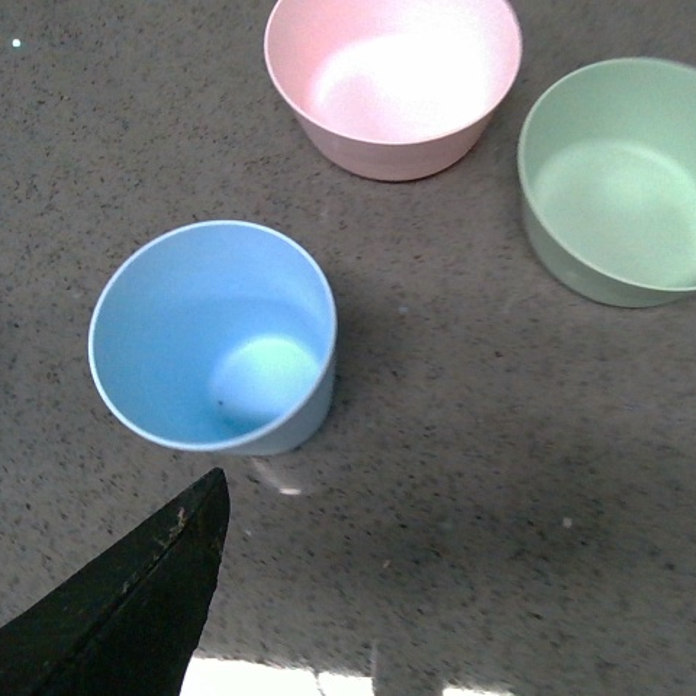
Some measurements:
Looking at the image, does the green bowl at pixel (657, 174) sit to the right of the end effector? Yes.
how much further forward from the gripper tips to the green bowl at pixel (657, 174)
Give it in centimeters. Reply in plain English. Along where the gripper points, the separation between its tips and the green bowl at pixel (657, 174) is 22.3 centimeters.
